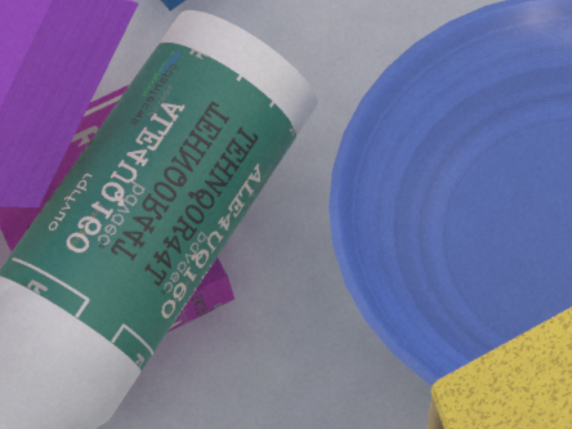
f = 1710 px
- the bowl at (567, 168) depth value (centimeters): 61.0
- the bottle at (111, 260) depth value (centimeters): 59.1
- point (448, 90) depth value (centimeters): 61.7
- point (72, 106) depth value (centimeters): 56.6
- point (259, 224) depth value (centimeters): 68.6
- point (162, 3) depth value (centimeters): 72.6
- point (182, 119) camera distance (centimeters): 60.4
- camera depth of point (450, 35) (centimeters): 61.4
